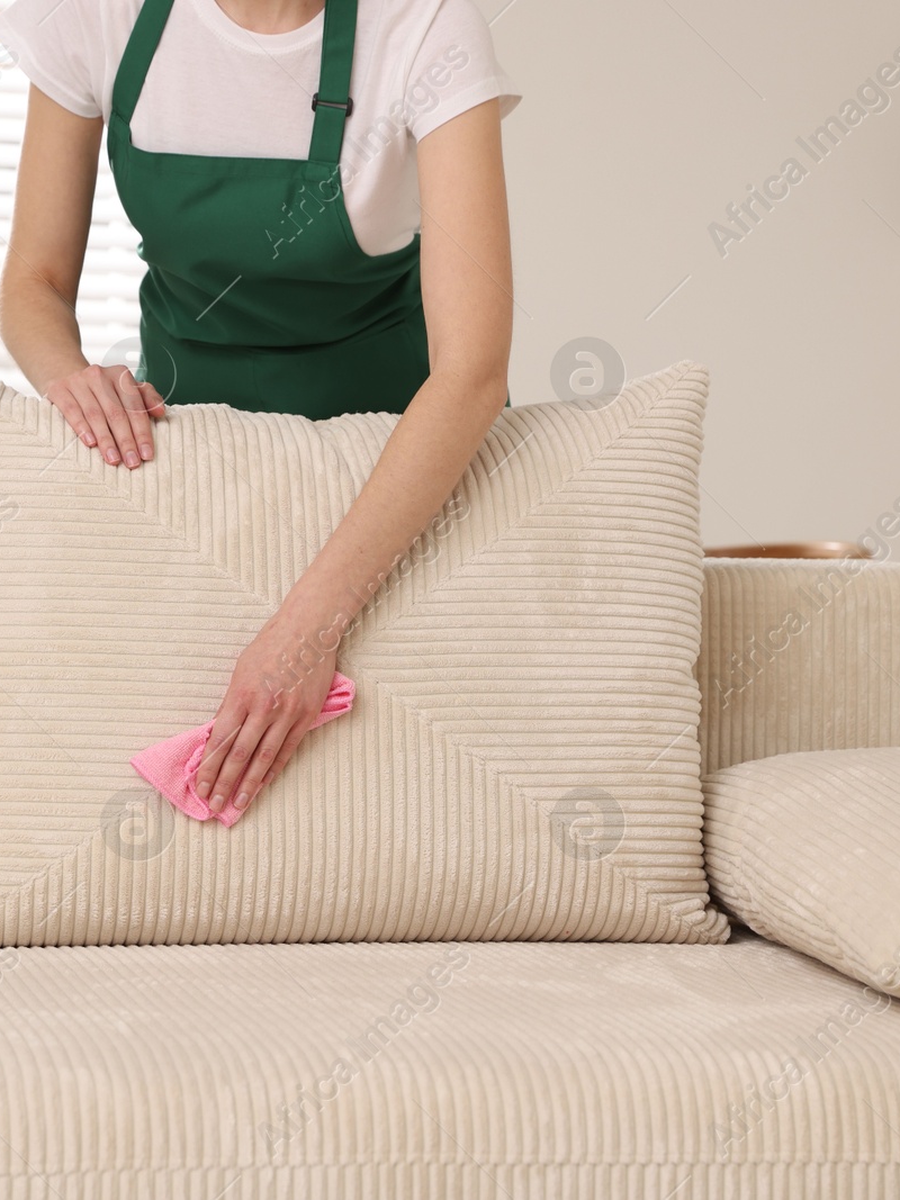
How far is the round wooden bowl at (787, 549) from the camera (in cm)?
209.4
